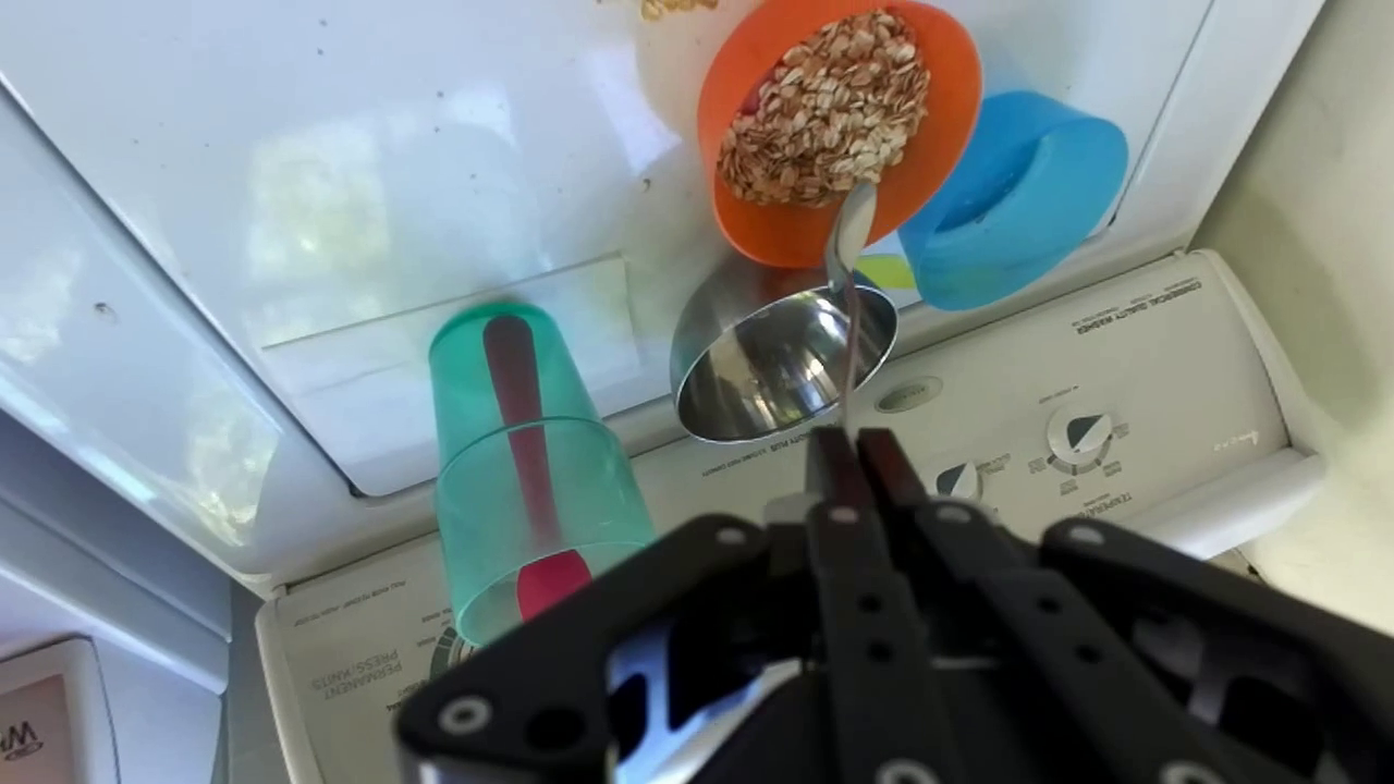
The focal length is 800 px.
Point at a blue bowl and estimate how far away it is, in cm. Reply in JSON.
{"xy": [1018, 205], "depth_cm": 44.9}
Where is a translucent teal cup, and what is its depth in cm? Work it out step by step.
Pixel: (539, 502)
Endpoints: (435, 492), (608, 429)
Apparent size = sqrt((608 - 435)**2 + (492 - 429)**2) = 184 px
Physical size ~ 7.5 cm
Depth = focal length * physical size / apparent size = 800 * 7.5 / 184 = 32.6 cm
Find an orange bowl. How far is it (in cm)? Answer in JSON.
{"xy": [777, 232], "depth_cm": 36.1}
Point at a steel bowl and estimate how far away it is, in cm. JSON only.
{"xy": [757, 360], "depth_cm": 42.9}
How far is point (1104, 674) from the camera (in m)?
0.09
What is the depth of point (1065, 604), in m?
0.10
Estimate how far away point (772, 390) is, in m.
0.43
